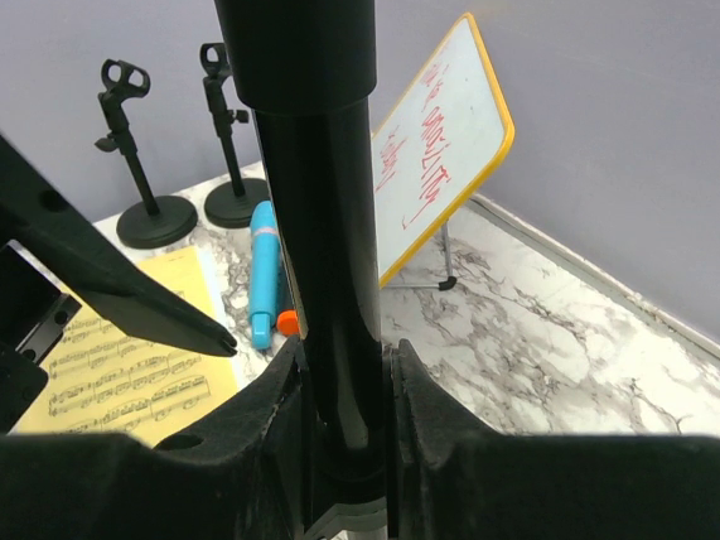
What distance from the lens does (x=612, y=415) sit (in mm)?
449

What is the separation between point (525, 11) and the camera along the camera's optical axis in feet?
1.763

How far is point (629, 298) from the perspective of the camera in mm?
560

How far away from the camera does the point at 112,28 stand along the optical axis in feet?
2.226

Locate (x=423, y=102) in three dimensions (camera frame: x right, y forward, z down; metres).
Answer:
(0.074, 0.579, -0.194)

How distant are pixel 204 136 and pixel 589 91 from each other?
590 millimetres

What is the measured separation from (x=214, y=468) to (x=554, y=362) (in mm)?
501

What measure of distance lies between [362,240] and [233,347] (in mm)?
112

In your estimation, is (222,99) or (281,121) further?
(222,99)

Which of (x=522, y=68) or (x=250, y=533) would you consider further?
(x=522, y=68)

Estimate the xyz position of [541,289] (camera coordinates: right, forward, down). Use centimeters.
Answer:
(21.6, 57.8, 2.3)

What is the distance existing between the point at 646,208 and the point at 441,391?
1.678 feet

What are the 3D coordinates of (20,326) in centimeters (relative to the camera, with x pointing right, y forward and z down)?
(-13.3, 19.5, 2.2)

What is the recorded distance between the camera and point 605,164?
531mm

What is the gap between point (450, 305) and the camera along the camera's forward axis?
568 mm

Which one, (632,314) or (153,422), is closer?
(153,422)

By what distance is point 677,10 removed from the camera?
1.335ft

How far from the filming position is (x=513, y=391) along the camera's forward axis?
477 millimetres

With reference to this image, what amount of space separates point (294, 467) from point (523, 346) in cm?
46.2

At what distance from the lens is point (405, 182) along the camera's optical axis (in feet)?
1.650

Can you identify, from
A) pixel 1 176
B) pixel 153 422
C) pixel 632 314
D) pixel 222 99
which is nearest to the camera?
pixel 1 176

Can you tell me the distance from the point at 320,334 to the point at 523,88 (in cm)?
57.0

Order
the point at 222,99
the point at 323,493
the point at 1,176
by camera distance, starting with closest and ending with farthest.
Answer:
the point at 323,493
the point at 1,176
the point at 222,99
